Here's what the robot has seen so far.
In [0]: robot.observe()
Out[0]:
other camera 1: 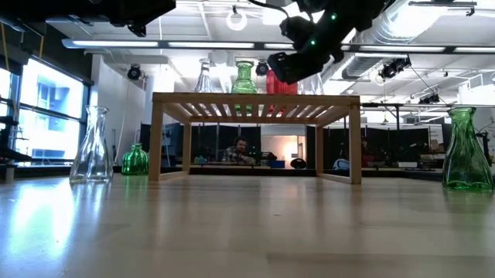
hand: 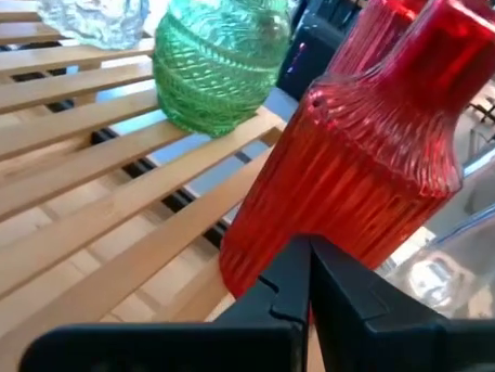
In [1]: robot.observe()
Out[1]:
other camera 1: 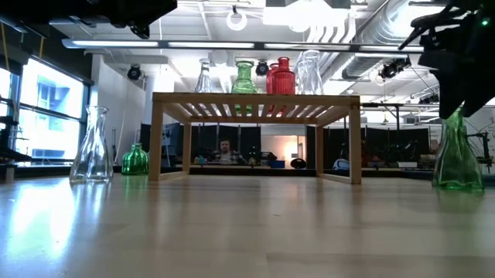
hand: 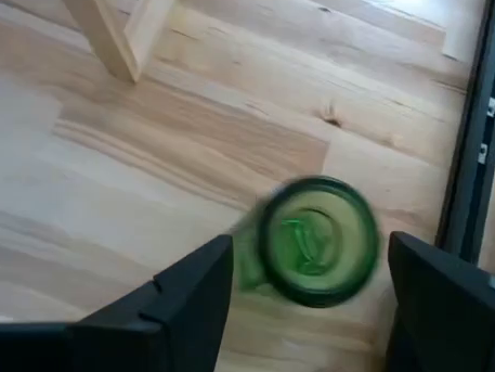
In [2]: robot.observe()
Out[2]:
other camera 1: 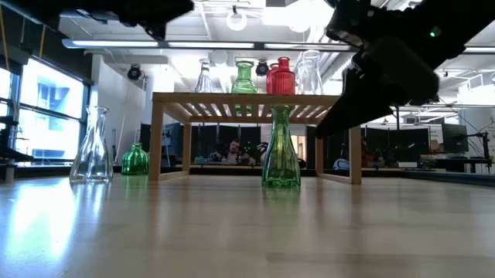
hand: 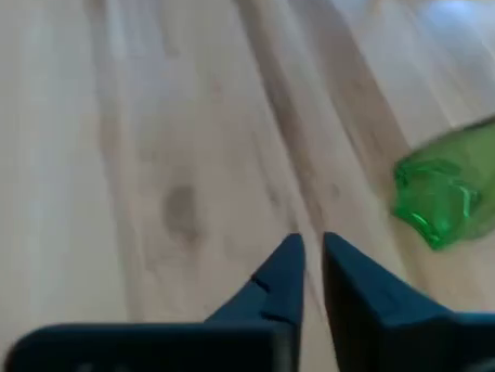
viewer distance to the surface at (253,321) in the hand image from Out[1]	21.2 cm.
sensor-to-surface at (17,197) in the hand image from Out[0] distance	14.4 cm.
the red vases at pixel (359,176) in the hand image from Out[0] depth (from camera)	10.4 cm.
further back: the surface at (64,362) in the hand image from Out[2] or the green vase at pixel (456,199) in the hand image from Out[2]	The green vase at pixel (456,199) in the hand image from Out[2].
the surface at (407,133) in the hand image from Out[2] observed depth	23.1 cm.
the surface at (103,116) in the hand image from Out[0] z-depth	19.6 cm.
